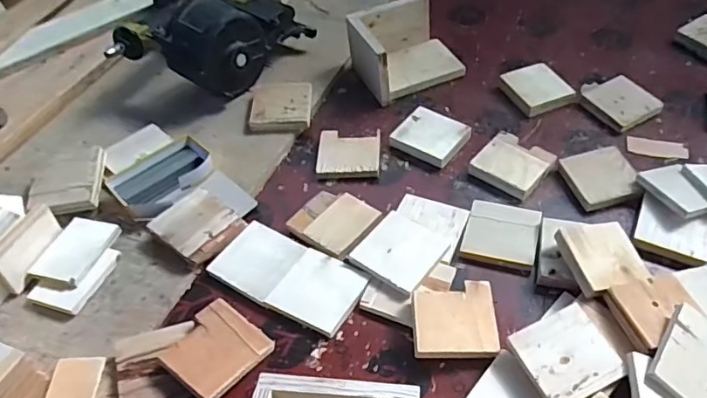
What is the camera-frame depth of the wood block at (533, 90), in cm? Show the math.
Opposite edges: (500, 76), (576, 97)
Actual size across the view ~ 12.3 cm
Size in the image = sqrt((576 - 500)**2 + (97 - 76)**2) = 79 px
Focal length ~ 540 px
Depth = focal length * actual size / size in the image = 540 * 12.3 / 79 = 84.1 cm
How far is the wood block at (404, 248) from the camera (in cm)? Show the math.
Opposite edges: (368, 233), (430, 272)
Actual size across the view ~ 8.8 cm
Size in the image = sqrt((430 - 368)**2 + (272 - 233)**2) = 73 px
Depth = focal length * actual size / size in the image = 540 * 8.8 / 73 = 65.1 cm
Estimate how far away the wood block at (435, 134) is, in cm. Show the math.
Opposite edges: (400, 123), (459, 151)
Actual size across the view ~ 9.4 cm
Size in the image = sqrt((459 - 400)**2 + (151 - 123)**2) = 65 px
Depth = focal length * actual size / size in the image = 540 * 9.4 / 65 = 78.1 cm
